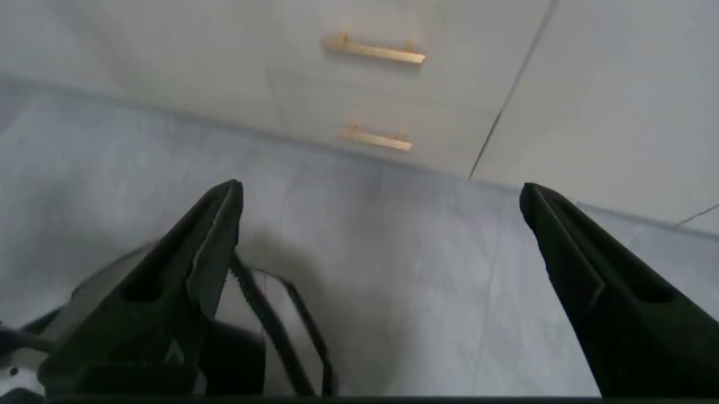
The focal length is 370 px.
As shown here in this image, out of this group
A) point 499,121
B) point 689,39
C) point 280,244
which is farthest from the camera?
point 280,244

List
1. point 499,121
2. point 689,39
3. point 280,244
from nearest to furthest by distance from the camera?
point 689,39 < point 499,121 < point 280,244

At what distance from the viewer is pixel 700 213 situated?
27.24 inches

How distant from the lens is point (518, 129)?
0.61 metres

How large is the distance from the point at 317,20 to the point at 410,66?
14.9 centimetres

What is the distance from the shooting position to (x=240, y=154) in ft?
3.11

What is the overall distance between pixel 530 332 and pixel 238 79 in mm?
767

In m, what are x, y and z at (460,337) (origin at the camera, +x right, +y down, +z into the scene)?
(0.208, 0.273, 0.753)

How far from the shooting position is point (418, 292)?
79.5cm

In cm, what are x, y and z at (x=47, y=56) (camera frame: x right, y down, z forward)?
(-72.2, -34.2, 86.2)

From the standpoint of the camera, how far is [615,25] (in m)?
0.41

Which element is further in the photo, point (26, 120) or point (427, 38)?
point (26, 120)

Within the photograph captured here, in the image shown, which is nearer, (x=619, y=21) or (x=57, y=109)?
(x=619, y=21)

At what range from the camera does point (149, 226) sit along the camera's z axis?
0.89m

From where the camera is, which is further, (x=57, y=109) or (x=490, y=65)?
(x=57, y=109)

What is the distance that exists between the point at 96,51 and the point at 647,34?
956 millimetres

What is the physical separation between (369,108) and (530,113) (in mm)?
267

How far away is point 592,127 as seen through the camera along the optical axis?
0.56m

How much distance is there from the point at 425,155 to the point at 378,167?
0.593 ft

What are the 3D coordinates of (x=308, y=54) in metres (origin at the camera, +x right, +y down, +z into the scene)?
(-0.078, -0.236, 0.588)

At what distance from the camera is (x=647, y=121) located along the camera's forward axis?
1.726 ft

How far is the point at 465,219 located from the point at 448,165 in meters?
0.16

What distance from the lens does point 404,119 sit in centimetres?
66.7
